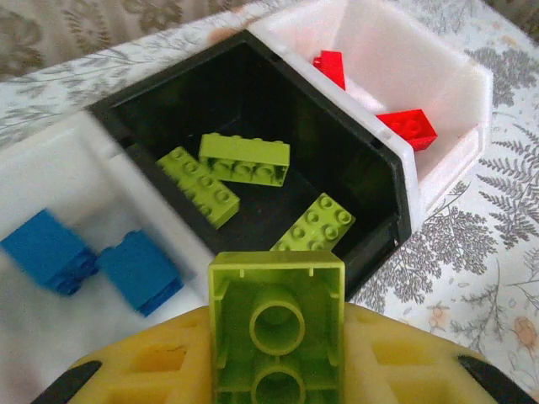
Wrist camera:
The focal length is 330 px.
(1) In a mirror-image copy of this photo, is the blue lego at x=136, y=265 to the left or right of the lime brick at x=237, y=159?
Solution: right
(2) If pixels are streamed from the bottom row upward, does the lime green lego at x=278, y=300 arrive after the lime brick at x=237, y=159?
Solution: no
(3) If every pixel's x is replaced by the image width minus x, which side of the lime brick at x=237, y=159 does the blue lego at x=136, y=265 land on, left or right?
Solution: right
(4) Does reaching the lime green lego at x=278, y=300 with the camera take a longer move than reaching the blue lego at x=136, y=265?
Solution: no
